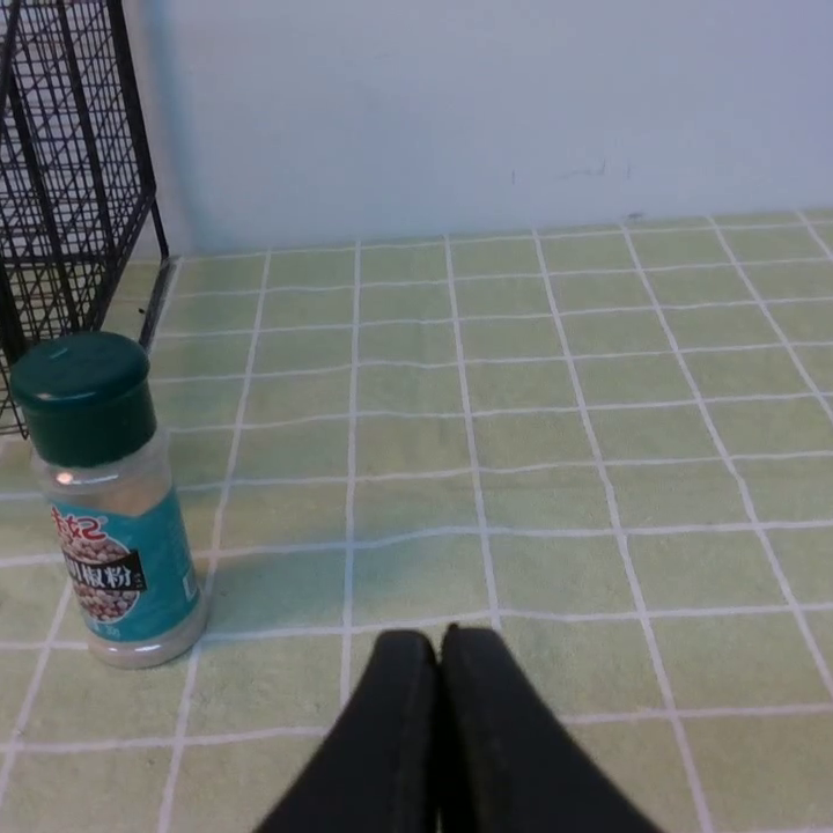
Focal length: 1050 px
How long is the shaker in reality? ~10.7 cm
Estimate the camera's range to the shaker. ~29.6 cm
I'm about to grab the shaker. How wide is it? ~3.5 cm
